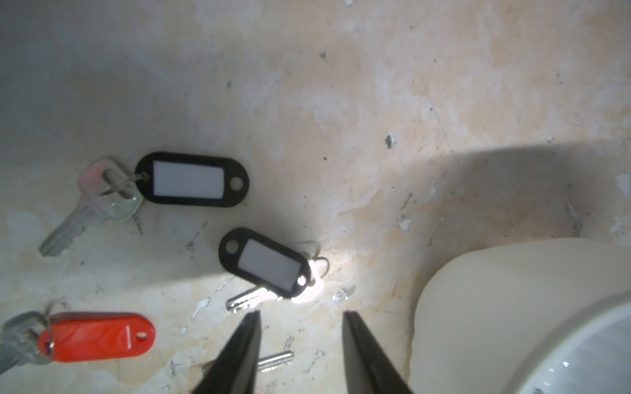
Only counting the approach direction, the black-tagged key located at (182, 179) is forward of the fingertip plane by 33 mm.
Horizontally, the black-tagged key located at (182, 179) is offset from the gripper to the left.
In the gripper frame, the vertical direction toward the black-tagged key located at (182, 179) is up.
